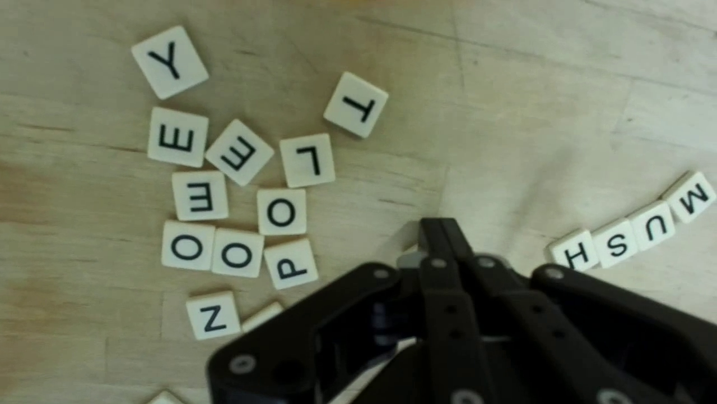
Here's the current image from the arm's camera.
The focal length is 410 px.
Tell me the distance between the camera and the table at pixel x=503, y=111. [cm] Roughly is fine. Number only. 16
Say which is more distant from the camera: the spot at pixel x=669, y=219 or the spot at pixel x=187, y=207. spot at pixel x=669, y=219
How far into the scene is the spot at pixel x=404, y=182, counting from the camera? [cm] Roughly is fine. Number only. 17
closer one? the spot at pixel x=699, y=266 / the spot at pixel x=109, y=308 spot at pixel x=109, y=308
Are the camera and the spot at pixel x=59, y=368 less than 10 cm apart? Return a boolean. False
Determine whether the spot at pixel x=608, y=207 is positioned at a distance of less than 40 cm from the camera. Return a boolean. True
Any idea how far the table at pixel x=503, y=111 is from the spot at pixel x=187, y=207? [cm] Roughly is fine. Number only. 13
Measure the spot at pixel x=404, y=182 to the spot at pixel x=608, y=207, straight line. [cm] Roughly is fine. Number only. 9
